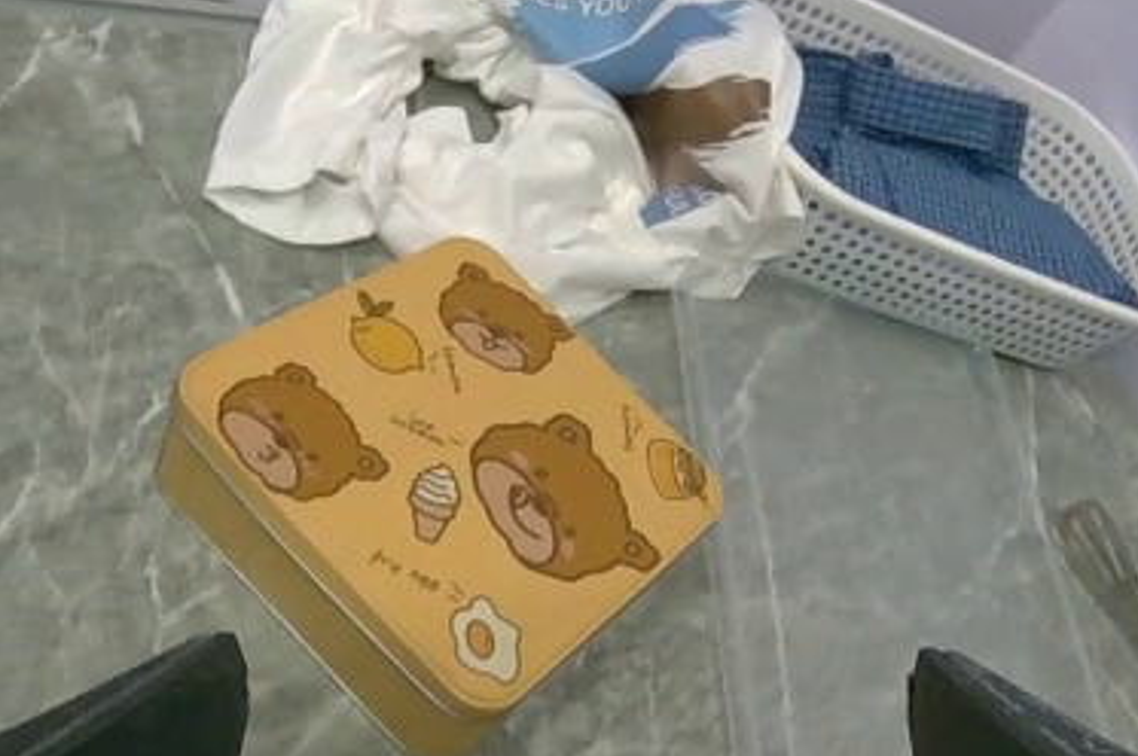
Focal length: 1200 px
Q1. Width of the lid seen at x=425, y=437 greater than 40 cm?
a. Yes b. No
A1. b

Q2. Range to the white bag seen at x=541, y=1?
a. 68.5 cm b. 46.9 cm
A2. a

